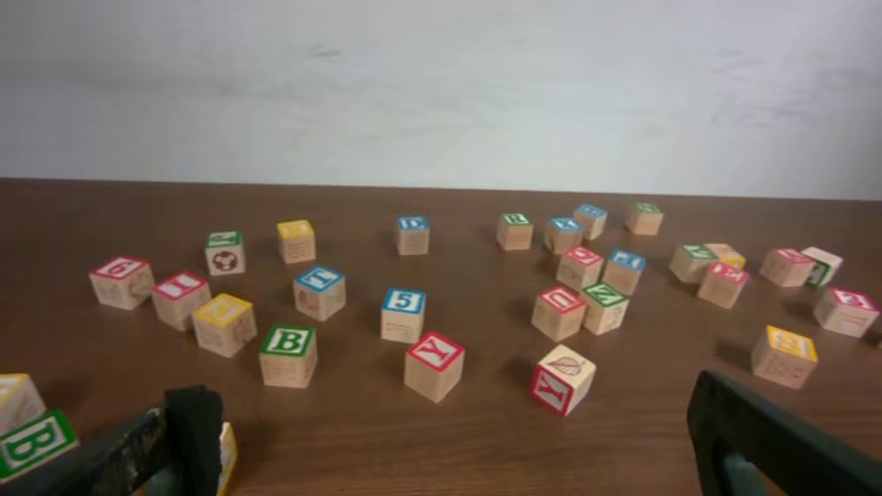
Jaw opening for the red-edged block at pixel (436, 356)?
About 4.2 centimetres.
